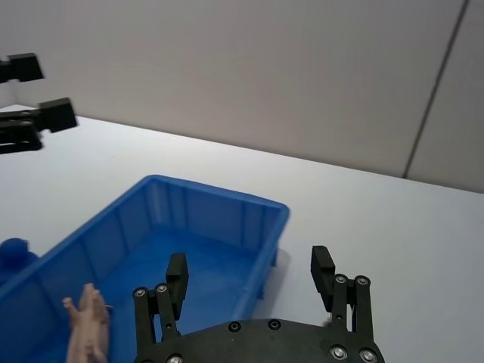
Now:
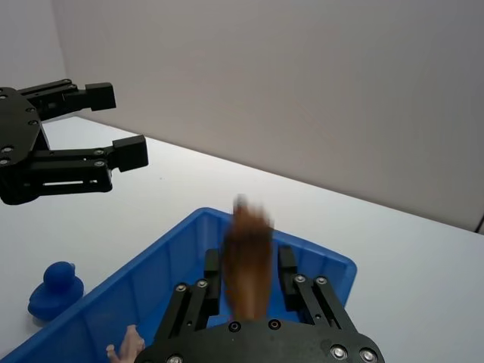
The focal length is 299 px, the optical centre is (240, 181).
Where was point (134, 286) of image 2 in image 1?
[87, 249]
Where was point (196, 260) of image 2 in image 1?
[149, 225]
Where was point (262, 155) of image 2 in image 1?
[210, 126]
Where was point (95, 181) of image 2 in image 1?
[27, 142]
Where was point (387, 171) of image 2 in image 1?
[324, 130]
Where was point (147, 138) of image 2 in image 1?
[95, 120]
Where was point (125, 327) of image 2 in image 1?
[81, 285]
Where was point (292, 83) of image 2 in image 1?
[230, 53]
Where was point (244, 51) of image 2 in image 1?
[181, 23]
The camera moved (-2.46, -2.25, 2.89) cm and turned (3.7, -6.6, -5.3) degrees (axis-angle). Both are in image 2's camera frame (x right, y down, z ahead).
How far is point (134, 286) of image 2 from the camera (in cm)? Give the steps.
Same point in image 1: (87, 249)
Lens distortion: small
Without the rotation = (87, 249) rotated by (-3.7, 6.6, 5.3) degrees = (120, 253)
Disparity in y = 253 - 286 = -33 px
Pixels from centre = 253 - 181 = 72 px
Depth = (focal length · move down - pixels from centre · move ahead) / disparity = (299 · (-2.25) - 72 · 2.89) / (-33) = (-672.75 - 208.08) / (-33) = -880.83 / (-33) = 26.7 cm
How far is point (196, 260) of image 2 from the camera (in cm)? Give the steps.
Same point in image 1: (149, 225)
Lens distortion: small
Without the rotation = (149, 225) rotated by (-3.7, 6.6, 5.3) degrees = (180, 236)
Disparity in y = 236 - 260 = -24 px
Pixels from centre = 236 - 181 = 55 px
Depth = (focal length · move down - pixels from centre · move ahead) / disparity = (299 · (-2.25) - 55 · 2.89) / (-24) = (-672.75 - 158.95) / (-24) = -831.7 / (-24) = 34.7 cm
